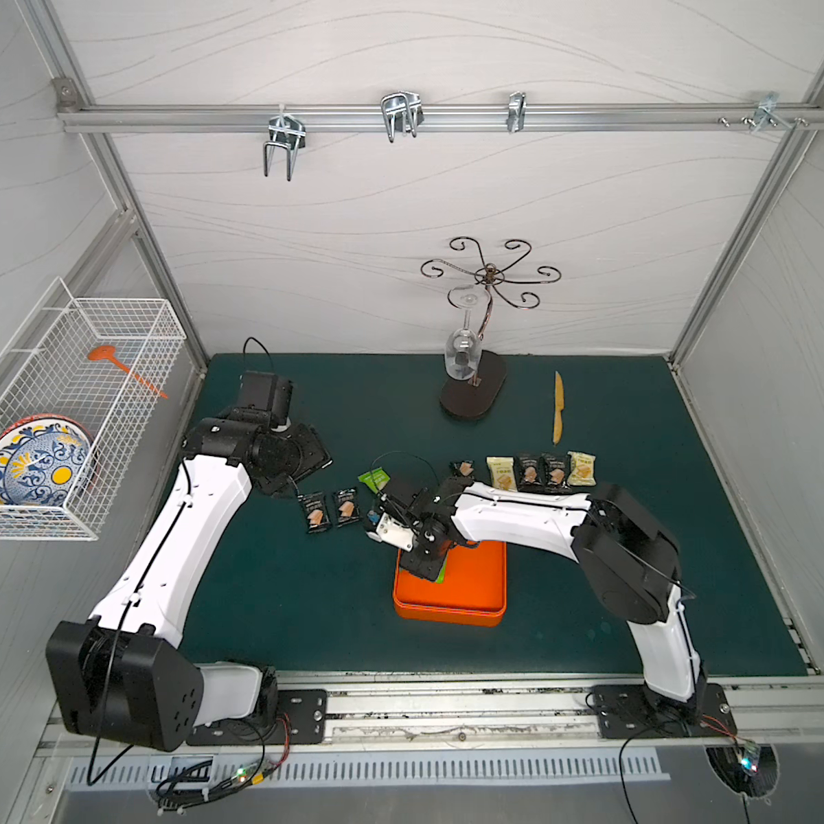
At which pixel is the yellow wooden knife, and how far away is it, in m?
(559, 395), 1.165 m
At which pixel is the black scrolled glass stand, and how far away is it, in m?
(471, 399), 1.155 m
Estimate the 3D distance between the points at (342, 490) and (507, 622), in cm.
38.6
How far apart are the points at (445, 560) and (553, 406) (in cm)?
47.7
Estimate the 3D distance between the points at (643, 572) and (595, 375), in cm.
75.2
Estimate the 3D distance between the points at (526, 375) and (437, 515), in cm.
62.4
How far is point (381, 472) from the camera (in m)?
1.02
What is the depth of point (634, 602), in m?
0.50
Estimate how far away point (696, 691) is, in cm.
64.0
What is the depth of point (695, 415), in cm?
119.1
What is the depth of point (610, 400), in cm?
115.7
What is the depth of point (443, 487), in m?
0.70
